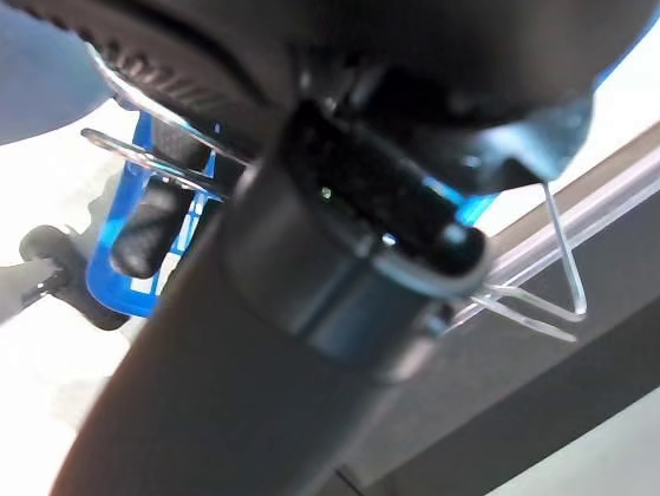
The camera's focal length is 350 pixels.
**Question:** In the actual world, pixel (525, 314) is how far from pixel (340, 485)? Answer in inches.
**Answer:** 12.4 in

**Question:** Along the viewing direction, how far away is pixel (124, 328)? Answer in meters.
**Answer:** 0.488 m

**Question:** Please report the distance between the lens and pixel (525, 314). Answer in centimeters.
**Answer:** 41.9 cm

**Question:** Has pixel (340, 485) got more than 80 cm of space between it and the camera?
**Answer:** nope

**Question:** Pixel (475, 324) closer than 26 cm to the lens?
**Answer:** nope

